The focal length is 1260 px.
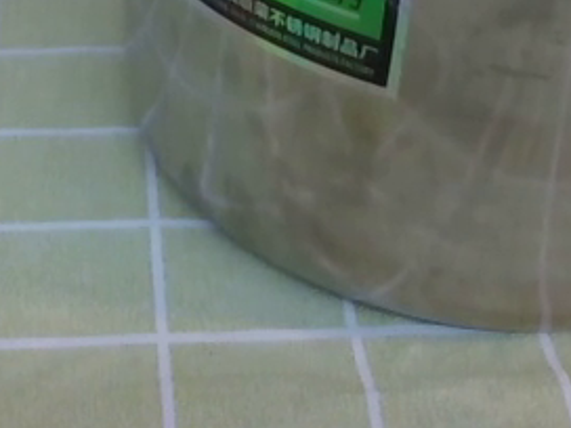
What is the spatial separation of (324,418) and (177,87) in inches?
3.78

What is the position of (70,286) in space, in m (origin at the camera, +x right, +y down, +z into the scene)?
(-0.058, 0.019, 0.340)

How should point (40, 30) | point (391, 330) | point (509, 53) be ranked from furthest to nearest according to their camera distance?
point (40, 30), point (391, 330), point (509, 53)

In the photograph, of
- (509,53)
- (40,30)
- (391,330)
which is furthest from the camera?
(40,30)

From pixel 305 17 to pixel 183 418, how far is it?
0.335 ft

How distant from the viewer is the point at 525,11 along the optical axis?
0.263m

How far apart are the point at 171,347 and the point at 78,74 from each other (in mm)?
122

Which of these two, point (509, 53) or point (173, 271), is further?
point (173, 271)

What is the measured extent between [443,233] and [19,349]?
0.111 m

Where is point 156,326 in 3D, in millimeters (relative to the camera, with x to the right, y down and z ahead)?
(-34, 29, 332)

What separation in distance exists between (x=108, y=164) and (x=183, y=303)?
61 mm

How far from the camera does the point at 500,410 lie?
12.64 inches

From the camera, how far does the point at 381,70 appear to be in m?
0.285

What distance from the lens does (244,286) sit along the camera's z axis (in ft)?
1.133

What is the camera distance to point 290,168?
12.60 inches

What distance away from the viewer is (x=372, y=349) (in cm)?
33.2

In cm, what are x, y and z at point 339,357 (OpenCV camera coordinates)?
(1.4, 3.7, 32.9)

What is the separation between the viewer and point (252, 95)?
312 millimetres

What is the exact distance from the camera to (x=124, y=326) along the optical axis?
33.1 centimetres

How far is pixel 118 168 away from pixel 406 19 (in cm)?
13.2

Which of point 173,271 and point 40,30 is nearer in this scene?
point 173,271

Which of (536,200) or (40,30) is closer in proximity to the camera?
(536,200)

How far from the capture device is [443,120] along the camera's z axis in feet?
0.949
